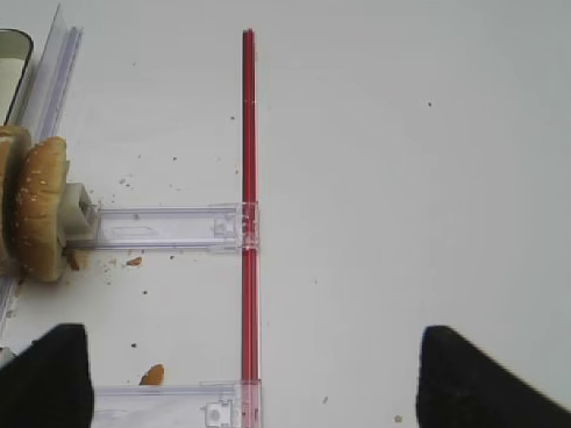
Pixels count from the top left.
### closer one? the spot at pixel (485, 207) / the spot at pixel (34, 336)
The spot at pixel (34, 336).

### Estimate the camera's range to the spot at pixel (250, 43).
0.530 m.

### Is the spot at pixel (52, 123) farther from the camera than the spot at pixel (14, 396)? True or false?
True.

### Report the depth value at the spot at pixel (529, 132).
0.473 m.

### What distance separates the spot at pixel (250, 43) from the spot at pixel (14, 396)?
0.483 m.

